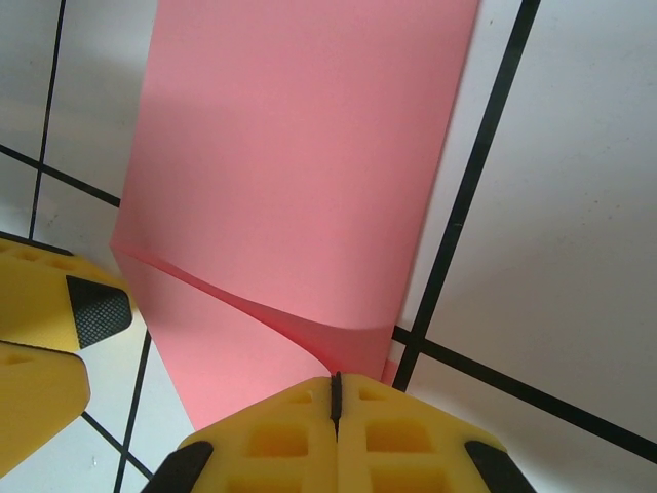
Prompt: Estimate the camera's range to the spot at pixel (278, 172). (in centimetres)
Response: 13 centimetres.

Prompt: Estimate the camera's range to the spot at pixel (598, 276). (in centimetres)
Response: 9 centimetres.

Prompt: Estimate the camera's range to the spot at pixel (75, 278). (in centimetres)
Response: 14 centimetres.

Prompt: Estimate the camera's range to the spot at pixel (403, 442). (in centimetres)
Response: 7 centimetres.

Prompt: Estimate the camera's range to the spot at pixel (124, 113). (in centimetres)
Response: 16 centimetres.

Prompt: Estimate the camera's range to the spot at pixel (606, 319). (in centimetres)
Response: 9 centimetres.

